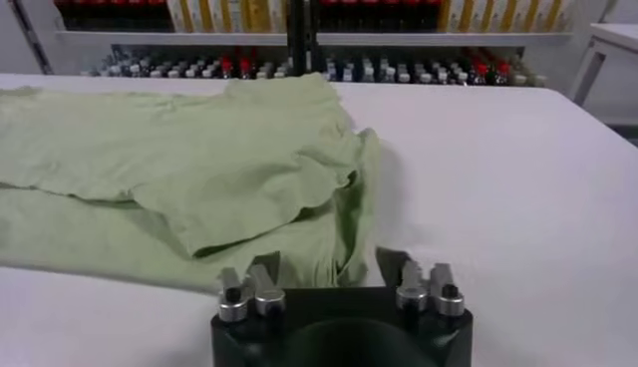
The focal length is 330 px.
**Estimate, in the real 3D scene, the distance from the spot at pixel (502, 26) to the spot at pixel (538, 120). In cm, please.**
91.4 cm

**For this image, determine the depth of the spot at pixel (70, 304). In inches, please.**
8.8 in

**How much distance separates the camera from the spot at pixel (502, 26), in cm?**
115.0 cm

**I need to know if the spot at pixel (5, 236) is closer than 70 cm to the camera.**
Yep

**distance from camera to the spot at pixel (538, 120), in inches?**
17.7 in

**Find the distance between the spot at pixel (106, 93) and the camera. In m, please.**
0.531 m

